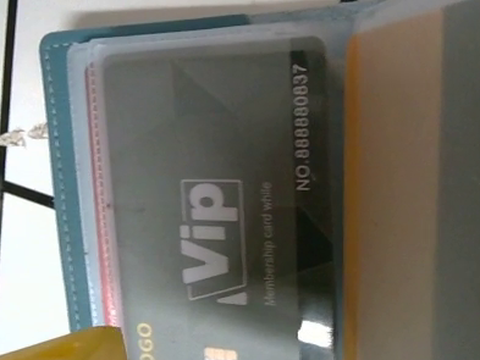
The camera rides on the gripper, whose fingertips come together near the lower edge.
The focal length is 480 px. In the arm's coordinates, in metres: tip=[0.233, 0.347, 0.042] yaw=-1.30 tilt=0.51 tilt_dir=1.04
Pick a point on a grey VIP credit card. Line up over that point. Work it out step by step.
Grey VIP credit card: pixel (221, 239)
Going straight down, the gripper lands at: (302, 314)
Gap right in the image ≈ -0.019 m
Gap up in the image ≈ 0.016 m
Image right, in the arm's axes = (cos(yaw), sin(yaw)) = (cos(-1.30), sin(-1.30)) = (0.267, -0.964)
Image up, in the arm's axes = (-sin(yaw), cos(yaw)) = (0.964, 0.267)
Move = gap right × image right + gap up × image up = -0.019 × (0.267, -0.964) + 0.016 × (0.964, 0.267) = (0.010, 0.023) m
Target = tip + move = (0.233, 0.347) + (0.010, 0.023) = (0.243, 0.370) m
Distance to move = √(0.010² + 0.023²) = 0.025 m
Already lined up (within 0.02 m)? 0.025 ≥ 0.02, so no
